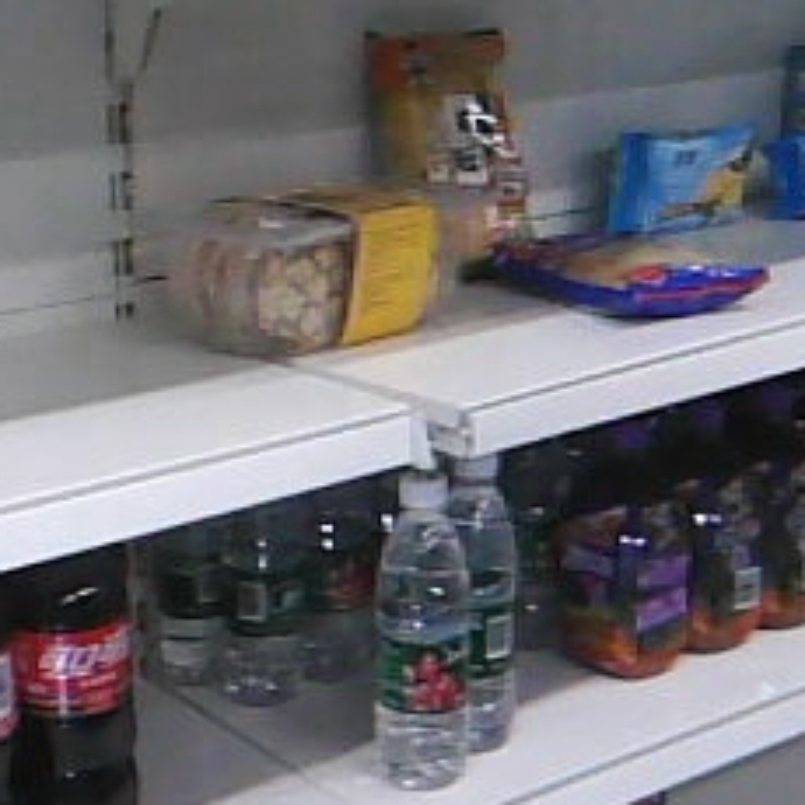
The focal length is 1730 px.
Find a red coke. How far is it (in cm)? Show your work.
Position in the image: (68, 603)
Edges: (19, 700), (130, 696)
Apparent size = sqrt((130 - 19)^2 + (700 - 696)^2) = 111 px
Physical size ≈ 7.1 cm
Distance from the camera = focal length * physical size / apparent size = 1730 * 7.1 / 111 = 110.7 cm
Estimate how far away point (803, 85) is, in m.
1.658
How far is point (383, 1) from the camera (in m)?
1.354
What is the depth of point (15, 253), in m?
1.231
